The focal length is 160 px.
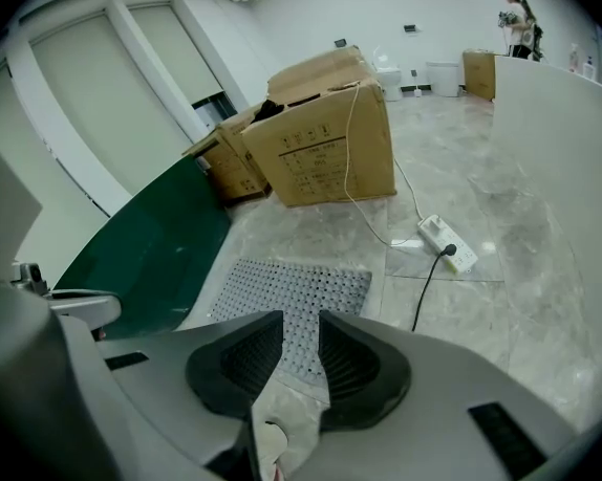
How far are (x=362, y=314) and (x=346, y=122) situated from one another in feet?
1.965

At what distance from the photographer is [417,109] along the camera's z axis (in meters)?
1.126

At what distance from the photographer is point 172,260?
0.622 m

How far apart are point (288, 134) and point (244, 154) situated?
0.449 meters

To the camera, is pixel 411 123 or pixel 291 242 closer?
pixel 291 242

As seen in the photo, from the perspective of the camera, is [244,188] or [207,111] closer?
[244,188]

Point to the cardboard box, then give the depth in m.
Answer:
(326, 143), 0.507 m

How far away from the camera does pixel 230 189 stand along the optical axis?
1.046 metres

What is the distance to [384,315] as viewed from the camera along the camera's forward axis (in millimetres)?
394

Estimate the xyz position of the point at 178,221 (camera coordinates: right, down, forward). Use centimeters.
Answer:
(-58.9, -8.7, 65.2)

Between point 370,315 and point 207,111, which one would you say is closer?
point 370,315

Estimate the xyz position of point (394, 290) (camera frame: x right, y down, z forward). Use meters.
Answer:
(0.277, 0.151, 0.420)

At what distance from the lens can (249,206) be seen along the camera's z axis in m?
1.084

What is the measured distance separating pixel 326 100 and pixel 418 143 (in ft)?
2.673

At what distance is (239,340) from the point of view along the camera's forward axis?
6.5 cm

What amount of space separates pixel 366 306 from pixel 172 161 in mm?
1751

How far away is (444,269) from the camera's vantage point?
381 mm

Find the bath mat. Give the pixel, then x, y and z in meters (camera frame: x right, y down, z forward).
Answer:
[289,285], at (-0.041, 0.167, 0.575)

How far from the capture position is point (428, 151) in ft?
2.302
